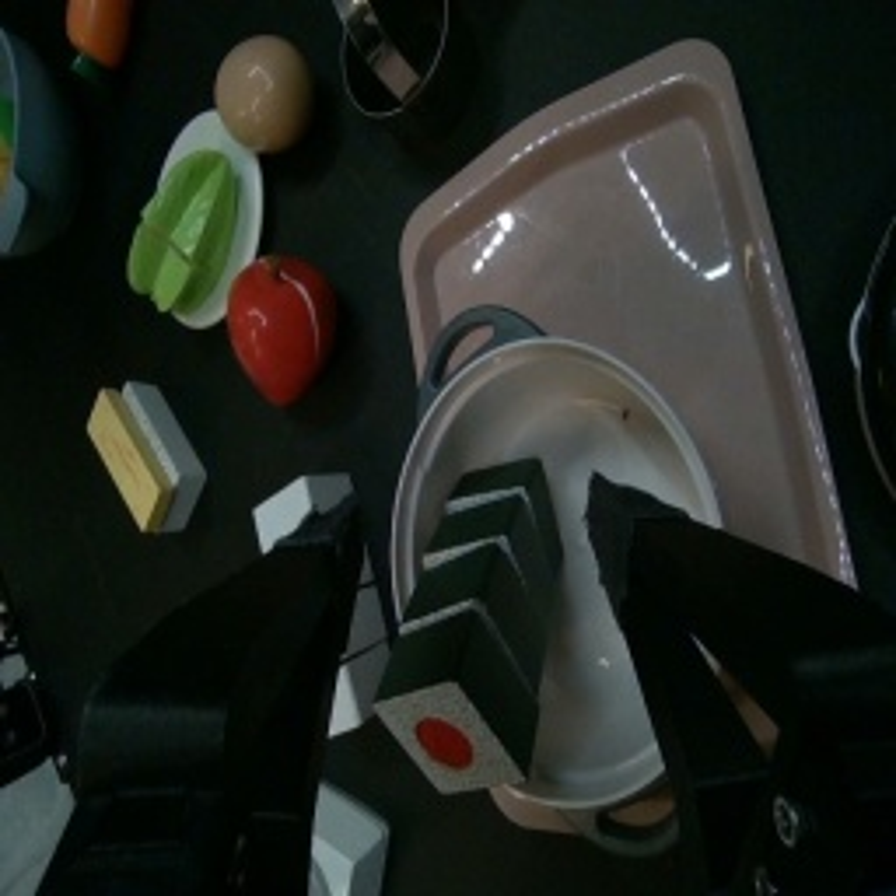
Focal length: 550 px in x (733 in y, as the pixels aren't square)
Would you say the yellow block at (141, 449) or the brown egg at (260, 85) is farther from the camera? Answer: the yellow block
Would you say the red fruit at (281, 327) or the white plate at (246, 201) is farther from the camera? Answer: the white plate
